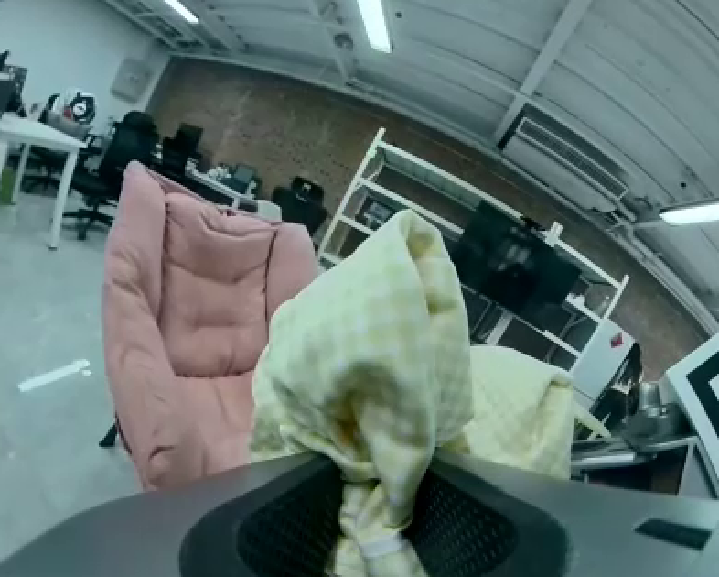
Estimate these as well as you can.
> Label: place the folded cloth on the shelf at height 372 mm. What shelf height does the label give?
The label gives a shelf height of 372 mm.
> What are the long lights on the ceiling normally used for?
They are used to light up the room.
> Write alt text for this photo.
A tilted wide-angle view of an office with a padded pink chair and yellow checkered fabric in front of the camera.
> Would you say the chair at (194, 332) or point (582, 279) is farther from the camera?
point (582, 279)
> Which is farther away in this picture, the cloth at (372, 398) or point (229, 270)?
point (229, 270)
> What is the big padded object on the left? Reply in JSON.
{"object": "pink chair"}
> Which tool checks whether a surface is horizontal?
A spirit level
